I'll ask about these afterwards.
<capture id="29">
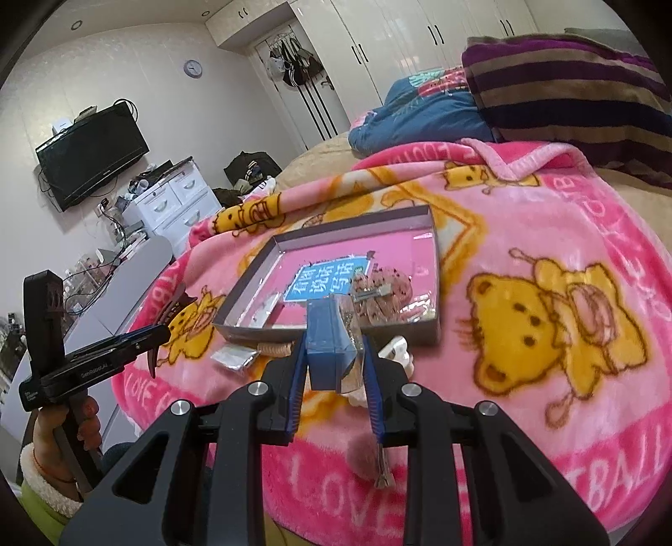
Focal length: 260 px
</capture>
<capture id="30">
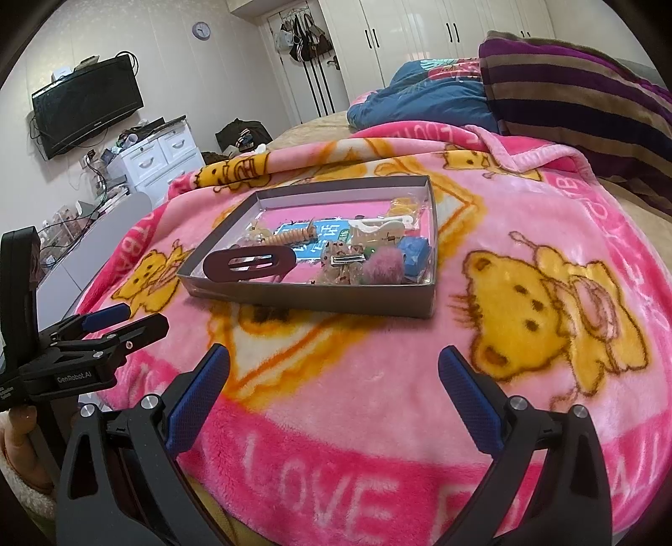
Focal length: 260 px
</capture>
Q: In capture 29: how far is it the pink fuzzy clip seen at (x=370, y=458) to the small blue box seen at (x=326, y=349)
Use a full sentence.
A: The segment joining the pink fuzzy clip seen at (x=370, y=458) and the small blue box seen at (x=326, y=349) has a length of 11.5 cm.
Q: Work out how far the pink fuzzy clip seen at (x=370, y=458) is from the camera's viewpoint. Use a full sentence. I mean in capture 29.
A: The distance from the camera to the pink fuzzy clip seen at (x=370, y=458) is 15.1 cm.
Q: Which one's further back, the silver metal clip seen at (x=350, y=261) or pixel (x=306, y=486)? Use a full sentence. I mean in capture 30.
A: Of the silver metal clip seen at (x=350, y=261) and pixel (x=306, y=486), the more remote from the camera is the silver metal clip seen at (x=350, y=261).
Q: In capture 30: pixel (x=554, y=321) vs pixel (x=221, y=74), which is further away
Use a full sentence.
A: Comparing pixel (x=554, y=321) with pixel (x=221, y=74), the object at greater depth is pixel (x=221, y=74).
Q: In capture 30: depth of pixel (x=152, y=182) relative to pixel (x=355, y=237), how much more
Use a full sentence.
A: From the camera, pixel (x=152, y=182) is more distant than pixel (x=355, y=237) by 85.9 cm.
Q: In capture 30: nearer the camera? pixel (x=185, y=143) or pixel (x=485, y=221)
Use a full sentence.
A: Looking at pixel (x=185, y=143) and pixel (x=485, y=221), what sits nearer the lens is pixel (x=485, y=221).
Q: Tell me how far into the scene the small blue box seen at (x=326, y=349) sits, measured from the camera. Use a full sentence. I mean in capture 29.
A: The estimated depth of the small blue box seen at (x=326, y=349) from the camera is 10.4 cm.
